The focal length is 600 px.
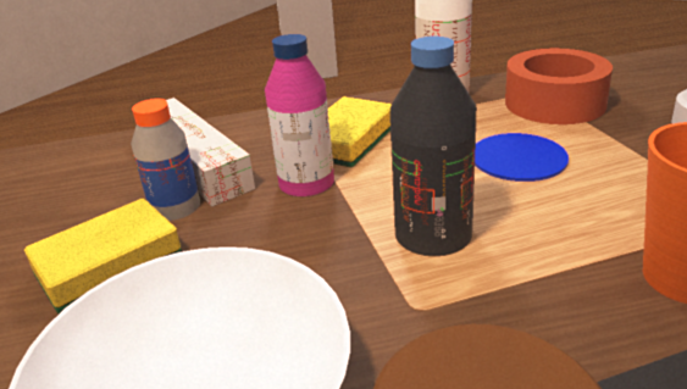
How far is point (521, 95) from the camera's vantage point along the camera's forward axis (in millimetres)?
664

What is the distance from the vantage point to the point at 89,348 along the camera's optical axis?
1.284ft

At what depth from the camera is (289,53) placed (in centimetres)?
50.7

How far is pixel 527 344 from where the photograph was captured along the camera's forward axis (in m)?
0.212

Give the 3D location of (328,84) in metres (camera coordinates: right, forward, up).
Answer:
(-0.065, 2.651, 0.488)

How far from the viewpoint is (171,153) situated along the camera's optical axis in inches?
20.58

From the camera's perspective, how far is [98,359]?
15.41 inches

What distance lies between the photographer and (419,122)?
1.383 feet

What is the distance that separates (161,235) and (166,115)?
0.107 m

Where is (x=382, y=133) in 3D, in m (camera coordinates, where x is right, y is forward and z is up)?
(0.043, 0.655, 0.067)

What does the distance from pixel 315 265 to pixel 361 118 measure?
0.212m

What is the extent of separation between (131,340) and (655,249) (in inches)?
14.18

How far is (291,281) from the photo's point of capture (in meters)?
0.413

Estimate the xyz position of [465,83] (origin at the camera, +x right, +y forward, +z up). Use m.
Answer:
(0.146, 0.716, 0.133)

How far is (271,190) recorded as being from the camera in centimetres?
58.5

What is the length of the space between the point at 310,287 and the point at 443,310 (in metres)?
0.099
